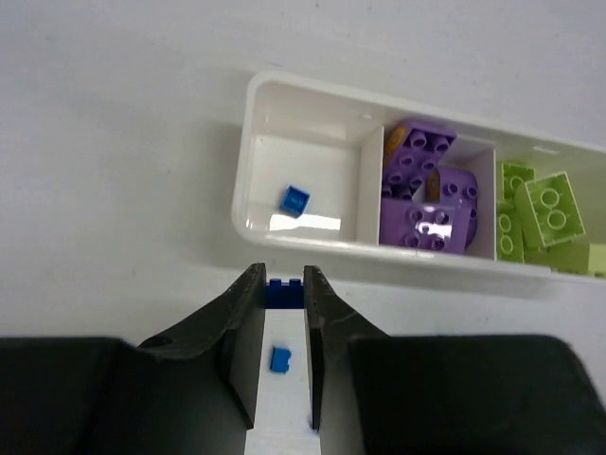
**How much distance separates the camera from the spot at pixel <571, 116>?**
33.8 cm

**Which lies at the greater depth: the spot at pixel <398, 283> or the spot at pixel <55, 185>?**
the spot at pixel <398, 283>

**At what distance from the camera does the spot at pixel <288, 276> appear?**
25.4 cm

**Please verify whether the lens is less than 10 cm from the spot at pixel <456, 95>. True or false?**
false

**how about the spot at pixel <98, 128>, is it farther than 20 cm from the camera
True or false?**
true

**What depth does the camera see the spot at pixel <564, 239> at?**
25.6 cm

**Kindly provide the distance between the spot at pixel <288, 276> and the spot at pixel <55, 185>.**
15.8 cm

